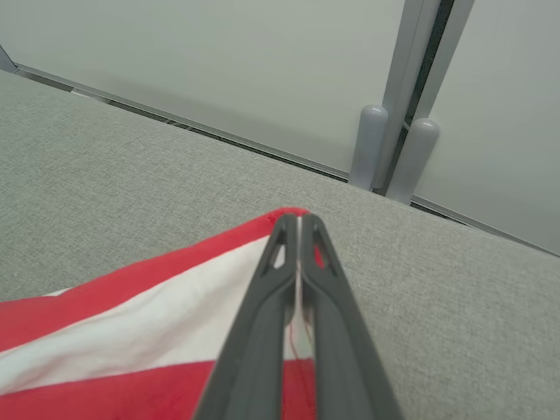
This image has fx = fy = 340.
(1) Estimate how far from the lens the point at (282, 35) is.
Options: 1555 millimeters | 237 millimeters | 444 millimeters | 831 millimeters
Solution: 444 millimeters
(2) Depth check: is the point at (145, 224) in front of the point at (328, 124) from the camera's point of view?
Options: No | Yes
Solution: Yes
(3) Measured from the camera, is the point at (201, 113) farther than the point at (460, 362)?
Options: No | Yes
Solution: Yes
